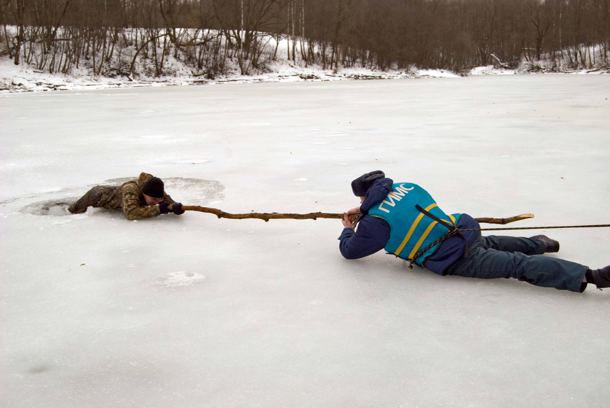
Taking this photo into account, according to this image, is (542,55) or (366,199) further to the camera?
(542,55)

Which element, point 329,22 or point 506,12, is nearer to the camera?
point 329,22

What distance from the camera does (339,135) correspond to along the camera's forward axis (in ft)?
25.9

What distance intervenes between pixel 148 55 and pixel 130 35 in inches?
72.2

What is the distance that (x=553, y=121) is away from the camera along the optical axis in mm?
8773

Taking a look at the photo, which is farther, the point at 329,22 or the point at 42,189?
the point at 329,22

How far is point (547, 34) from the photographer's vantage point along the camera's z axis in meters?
59.1

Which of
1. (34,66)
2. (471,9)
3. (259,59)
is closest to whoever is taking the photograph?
(34,66)

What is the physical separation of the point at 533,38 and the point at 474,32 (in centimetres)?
845

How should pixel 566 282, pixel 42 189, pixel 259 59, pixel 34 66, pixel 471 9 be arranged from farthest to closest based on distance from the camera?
pixel 471 9 → pixel 259 59 → pixel 34 66 → pixel 42 189 → pixel 566 282

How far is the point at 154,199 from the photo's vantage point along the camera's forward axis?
12.6 feet

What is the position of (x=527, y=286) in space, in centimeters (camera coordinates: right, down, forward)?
(113, 42, 254)

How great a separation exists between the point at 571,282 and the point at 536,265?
173 millimetres

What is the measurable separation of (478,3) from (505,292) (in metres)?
82.5

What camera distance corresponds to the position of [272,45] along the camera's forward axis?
42.2m

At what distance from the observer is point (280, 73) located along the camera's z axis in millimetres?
37812

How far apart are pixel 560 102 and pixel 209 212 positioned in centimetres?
1173

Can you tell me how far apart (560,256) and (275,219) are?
1938 millimetres

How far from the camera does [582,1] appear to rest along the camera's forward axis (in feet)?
185

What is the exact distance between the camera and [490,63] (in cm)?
6444

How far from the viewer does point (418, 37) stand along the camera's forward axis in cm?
4925

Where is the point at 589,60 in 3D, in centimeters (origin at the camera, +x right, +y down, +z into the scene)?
(2761, -1394, 4862)

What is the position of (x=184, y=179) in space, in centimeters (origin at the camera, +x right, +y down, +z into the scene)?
(-122, -25, 508)
